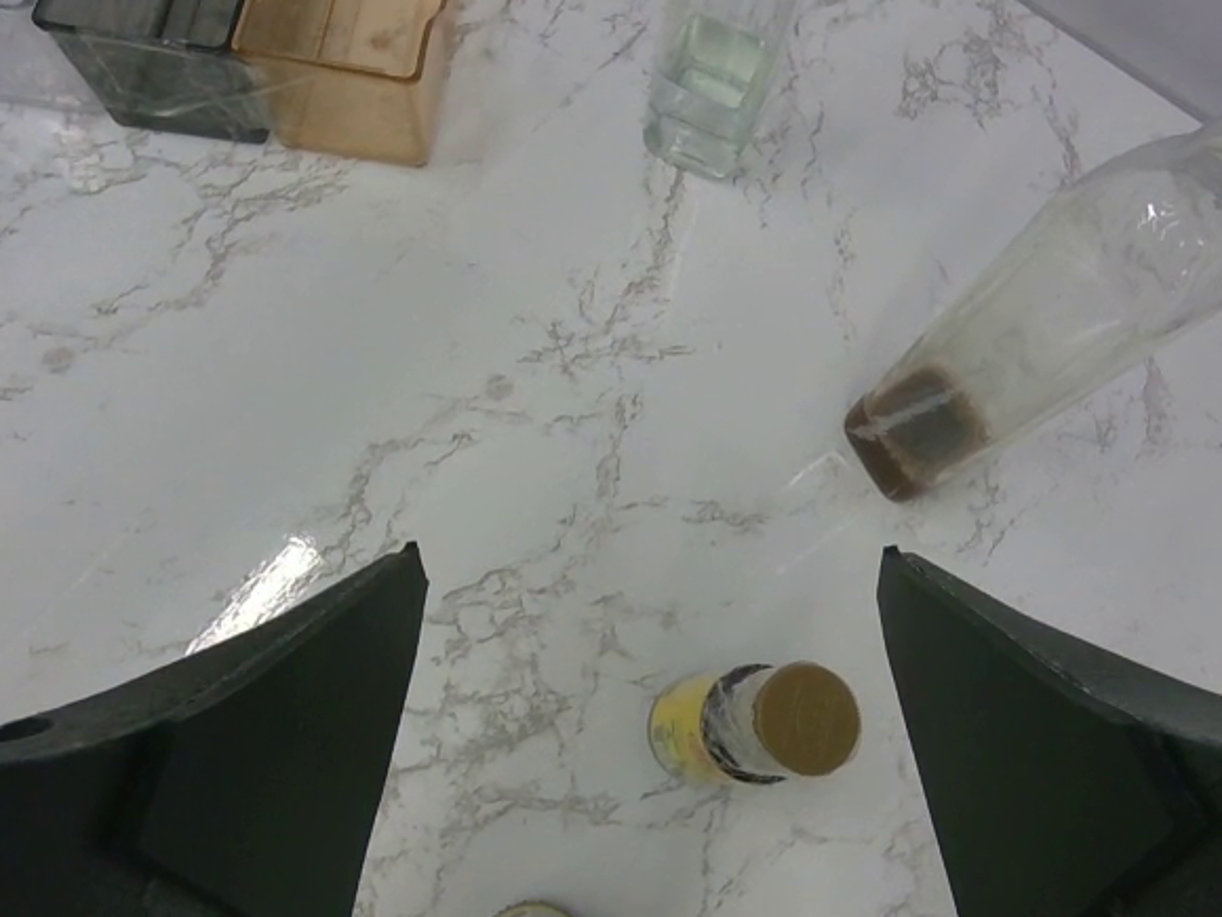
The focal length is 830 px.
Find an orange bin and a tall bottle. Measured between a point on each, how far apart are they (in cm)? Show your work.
Orange bin: at (346, 36), depth ~ 44.0 cm
Tall bottle: at (1164, 232), depth ~ 22.4 cm
Offset in the image plane ~ 34.9 cm
Depth offset = 44.0 - 22.4 = 21.6 cm
Straight-line distance = sqrt(offset in the image plane**2 + depth offset**2) = sqrt(34.9**2 + 21.6**2) = 41.0 cm
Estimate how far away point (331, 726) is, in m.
0.11
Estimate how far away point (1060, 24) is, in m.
0.53
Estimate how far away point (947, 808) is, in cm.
11.9
